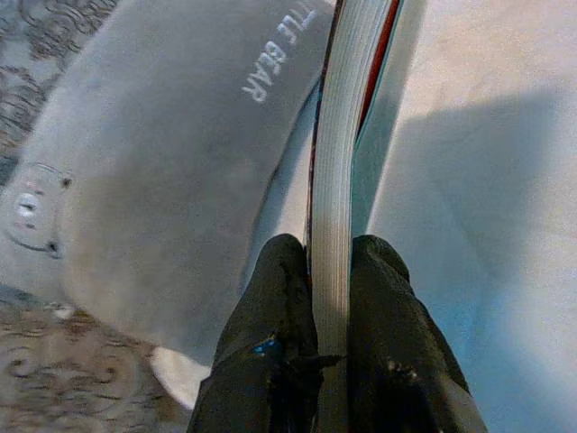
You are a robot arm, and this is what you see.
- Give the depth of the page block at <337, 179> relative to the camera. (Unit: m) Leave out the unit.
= 0.071
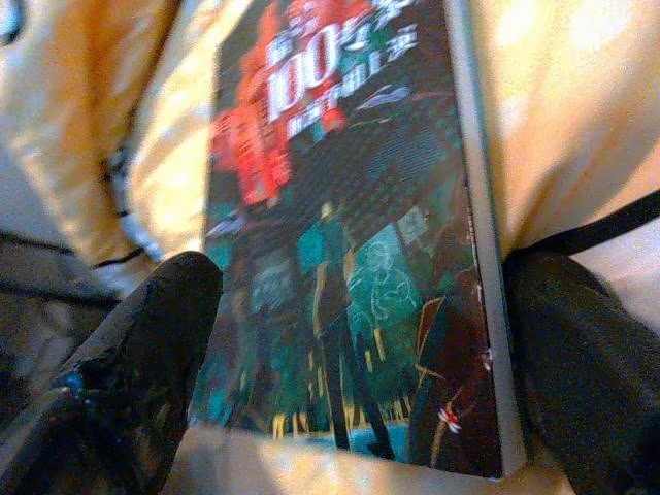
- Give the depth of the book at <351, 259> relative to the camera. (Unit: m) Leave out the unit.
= 0.125
